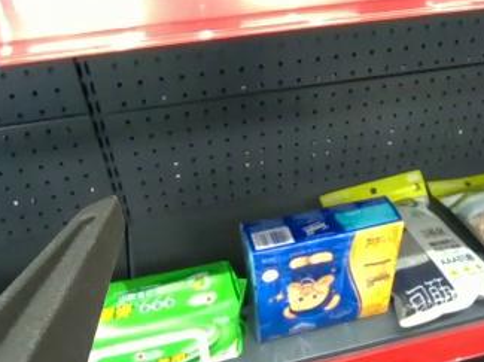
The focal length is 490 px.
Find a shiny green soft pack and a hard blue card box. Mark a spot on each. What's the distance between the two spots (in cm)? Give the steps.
Shiny green soft pack: pixel (166, 326), depth ~ 45.9 cm
Hard blue card box: pixel (320, 267), depth ~ 49.2 cm
Gap across the image ~ 15.8 cm
Depth gap = 49.2 - 45.9 = 3.3 cm
Total distance = sqrt(gap across the image**2 + depth gap**2) = sqrt(15.8**2 + 3.3**2) = 16.1 cm
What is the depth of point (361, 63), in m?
0.592
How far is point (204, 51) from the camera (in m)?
0.529
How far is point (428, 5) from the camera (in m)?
0.260
